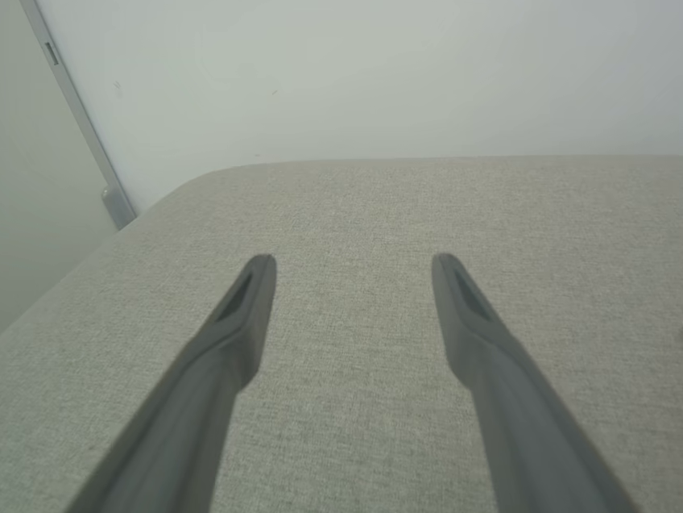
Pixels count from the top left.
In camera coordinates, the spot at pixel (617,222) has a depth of 11.3 inches.
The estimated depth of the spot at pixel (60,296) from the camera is 14.0 inches.
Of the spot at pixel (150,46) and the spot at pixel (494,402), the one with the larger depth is the spot at pixel (150,46).
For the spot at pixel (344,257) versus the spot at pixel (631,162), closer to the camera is the spot at pixel (344,257).
